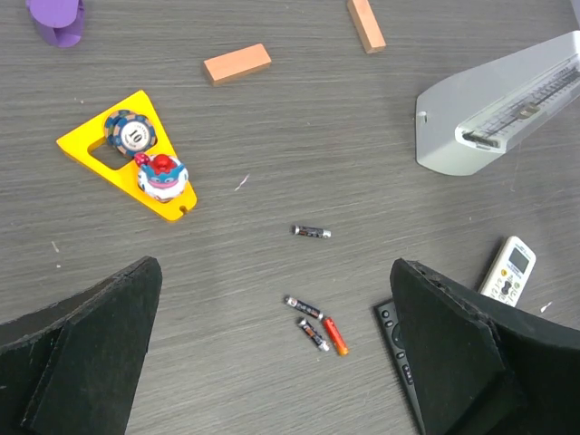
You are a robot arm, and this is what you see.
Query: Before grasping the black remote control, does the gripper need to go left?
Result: No.
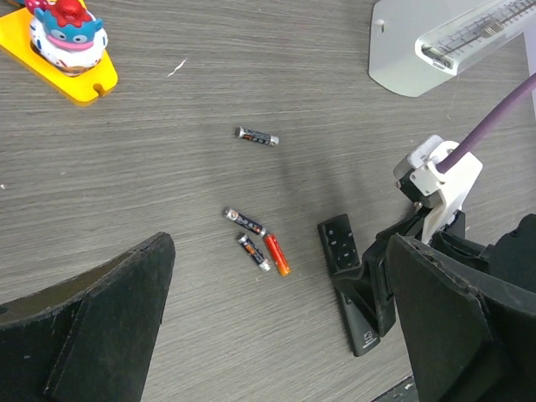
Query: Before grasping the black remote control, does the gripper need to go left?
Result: No.
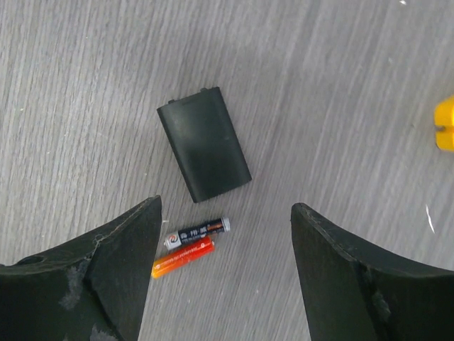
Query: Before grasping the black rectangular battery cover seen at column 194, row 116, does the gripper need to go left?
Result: Yes.
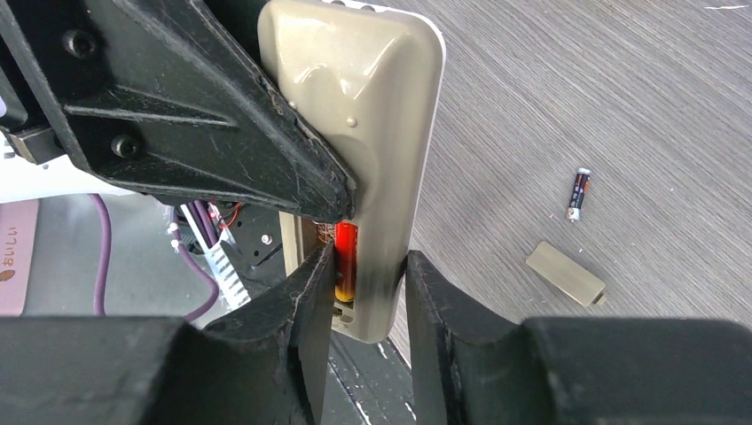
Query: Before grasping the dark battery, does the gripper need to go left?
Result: No.
